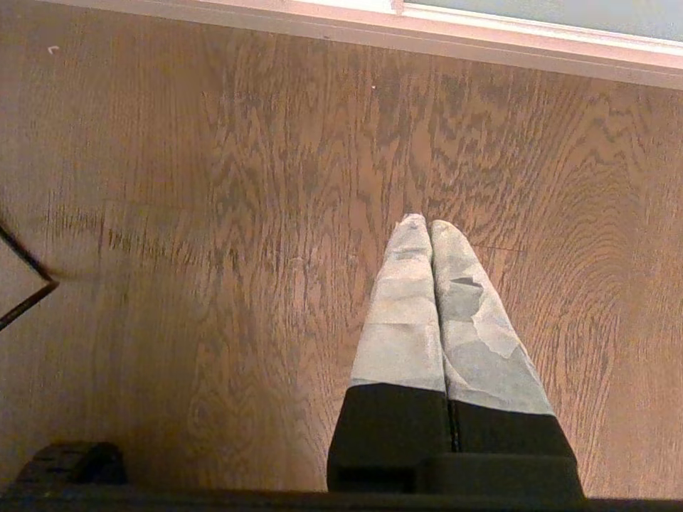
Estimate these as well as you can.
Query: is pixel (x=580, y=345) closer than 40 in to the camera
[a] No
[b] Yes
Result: b
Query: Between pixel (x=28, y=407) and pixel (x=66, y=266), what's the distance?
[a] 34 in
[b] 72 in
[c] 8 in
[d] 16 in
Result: c
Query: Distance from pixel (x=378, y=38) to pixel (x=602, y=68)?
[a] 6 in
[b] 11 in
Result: b
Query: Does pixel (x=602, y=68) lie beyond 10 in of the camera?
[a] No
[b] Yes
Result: b
